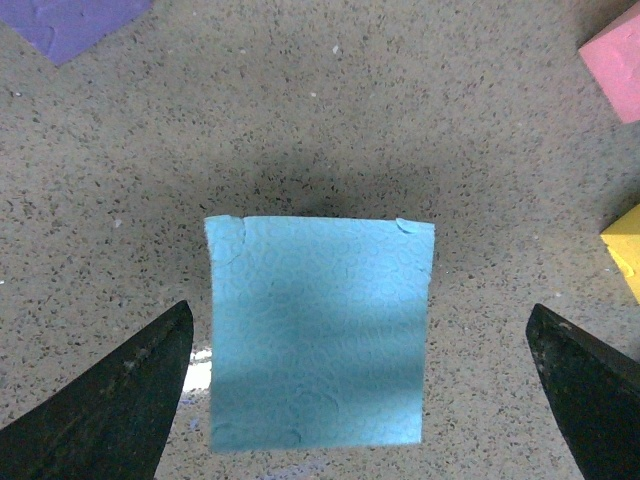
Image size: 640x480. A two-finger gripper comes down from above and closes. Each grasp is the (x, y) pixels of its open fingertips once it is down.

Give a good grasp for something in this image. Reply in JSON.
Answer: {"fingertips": [[163, 311], [432, 319]]}

